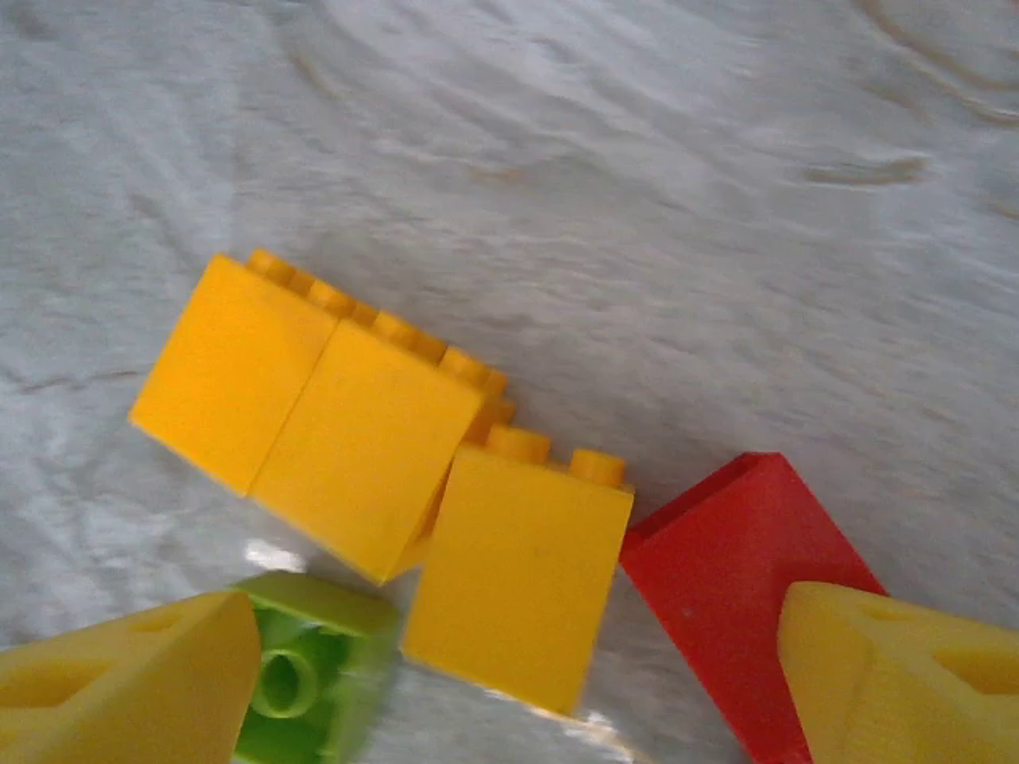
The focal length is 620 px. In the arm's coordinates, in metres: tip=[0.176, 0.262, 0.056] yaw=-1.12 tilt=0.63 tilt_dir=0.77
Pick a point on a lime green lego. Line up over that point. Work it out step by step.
Lime green lego: at (327, 635)
Spot straight below the gripper: (533, 603)
Offset right in the image: about -0.046 m
Offset up in the image: about -0.010 m
Image right, in the arm's axes = (cos(yaw), sin(yaw)) = (cos(-1.12), sin(-1.12)) = (0.436, -0.900)
Image up, in the arm's axes = (-sin(yaw), cos(yaw)) = (0.900, 0.436)
Move = offset right * image right + offset up * image up = -0.046 * (0.436, -0.900) + (-0.010) * (0.900, 0.436) = (-0.029, 0.037) m
New position = tip + move = (0.176, 0.262) + (-0.029, 0.037) = (0.147, 0.299) m
Length of the move = sqrt((-0.029)^2 + 0.037^2) = 0.047 m
Already lined up (within 0.02 m)? 0.047 >= 0.02, so no
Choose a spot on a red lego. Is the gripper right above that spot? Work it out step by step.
Red lego: at (712, 561)
Spot straight below the gripper: (533, 603)
Offset right in the image: about 0.029 m
Offset up in the image: about 0.007 m
Image right, in the arm's axes = (cos(yaw), sin(yaw)) = (cos(-1.12), sin(-1.12)) = (0.436, -0.900)
Image up, in the arm's axes = (-sin(yaw), cos(yaw)) = (0.900, 0.436)
Move = offset right * image right + offset up * image up = 0.029 * (0.436, -0.900) + 0.007 * (0.900, 0.436) = (0.019, -0.023) m
New position = tip + move = (0.176, 0.262) + (0.019, -0.023) = (0.195, 0.239) m
Length of the move = sqrt(0.019^2 + (-0.023)^2) = 0.030 m
Lined up (within 0.02 m)? 0.030 >= 0.02, so no
